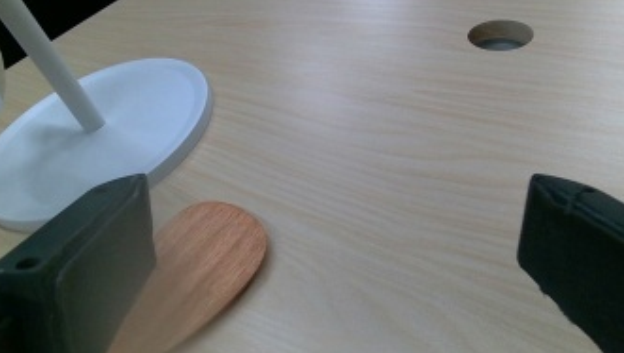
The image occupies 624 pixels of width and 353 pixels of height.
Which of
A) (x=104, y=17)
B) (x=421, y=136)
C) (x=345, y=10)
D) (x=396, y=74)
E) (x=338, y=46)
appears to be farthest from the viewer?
(x=104, y=17)

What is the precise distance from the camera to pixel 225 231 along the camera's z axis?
24.3cm

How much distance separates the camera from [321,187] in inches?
10.36

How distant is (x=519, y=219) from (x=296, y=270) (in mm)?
121

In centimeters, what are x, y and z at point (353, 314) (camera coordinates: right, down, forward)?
(2.0, 6.7, 20.2)

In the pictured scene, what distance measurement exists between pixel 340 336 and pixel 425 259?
0.193 ft

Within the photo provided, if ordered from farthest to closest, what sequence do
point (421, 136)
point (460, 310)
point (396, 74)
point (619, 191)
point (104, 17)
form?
point (104, 17) → point (396, 74) → point (421, 136) → point (619, 191) → point (460, 310)

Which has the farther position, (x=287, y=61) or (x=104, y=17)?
(x=104, y=17)

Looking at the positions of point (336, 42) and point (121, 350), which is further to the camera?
point (336, 42)

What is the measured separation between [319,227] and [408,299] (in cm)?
6.5

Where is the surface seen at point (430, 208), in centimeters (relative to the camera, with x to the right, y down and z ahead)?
(6.7, 1.8, 23.6)

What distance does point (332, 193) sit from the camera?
0.258 meters

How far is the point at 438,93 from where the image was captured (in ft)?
0.994

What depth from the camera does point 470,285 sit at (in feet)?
0.659

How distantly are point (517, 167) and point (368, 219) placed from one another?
0.306 feet

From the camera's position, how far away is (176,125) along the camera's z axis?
0.324m

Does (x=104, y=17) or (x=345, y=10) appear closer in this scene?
(x=345, y=10)

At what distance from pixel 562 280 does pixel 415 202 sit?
0.528ft

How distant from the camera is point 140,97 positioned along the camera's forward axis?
0.365 m

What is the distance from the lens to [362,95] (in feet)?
1.050

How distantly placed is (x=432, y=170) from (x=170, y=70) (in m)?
0.267

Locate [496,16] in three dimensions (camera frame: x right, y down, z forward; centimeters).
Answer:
(16.3, -14.1, 36.0)

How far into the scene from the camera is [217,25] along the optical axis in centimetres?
46.5
